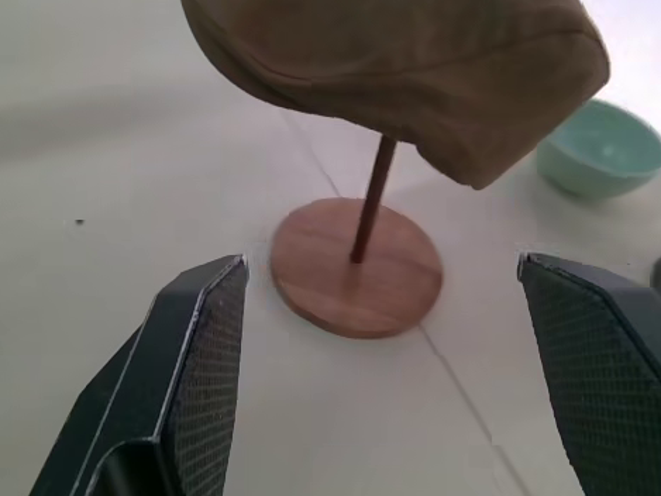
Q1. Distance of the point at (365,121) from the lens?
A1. 26.6 centimetres

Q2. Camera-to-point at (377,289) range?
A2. 43.5 centimetres

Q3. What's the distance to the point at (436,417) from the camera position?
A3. 37.7 centimetres

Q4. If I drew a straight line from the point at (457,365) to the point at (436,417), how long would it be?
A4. 4.8 centimetres

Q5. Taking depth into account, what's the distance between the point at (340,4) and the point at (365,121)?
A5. 5.8 centimetres

